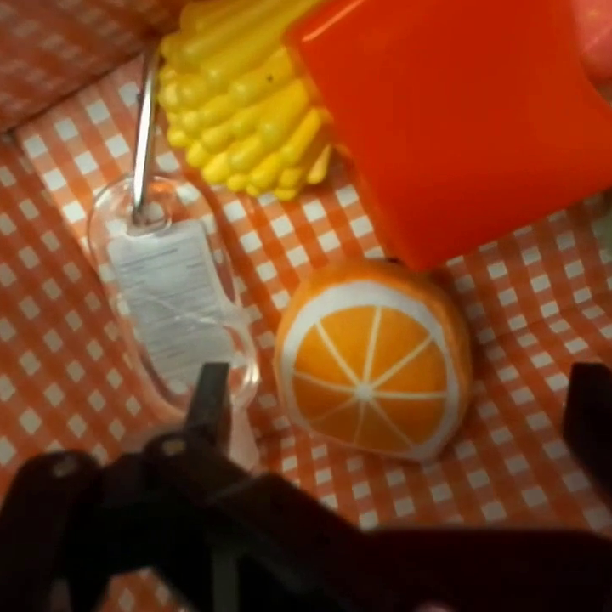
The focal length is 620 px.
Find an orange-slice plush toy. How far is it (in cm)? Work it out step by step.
Pixel: (368, 365)
Endpoints: (278, 333), (471, 380)
Size in pixels = sqrt((471 - 278)^2 + (380 - 333)^2) = 199 px
Real size ≈ 5.5 cm
Depth = focal length * real size / size in pixels = 620 * 5.5 / 199 = 17.1 cm
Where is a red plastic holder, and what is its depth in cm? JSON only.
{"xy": [449, 127], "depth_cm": 13.6}
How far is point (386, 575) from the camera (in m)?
0.076
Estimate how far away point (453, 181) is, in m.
0.141
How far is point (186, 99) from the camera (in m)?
0.161
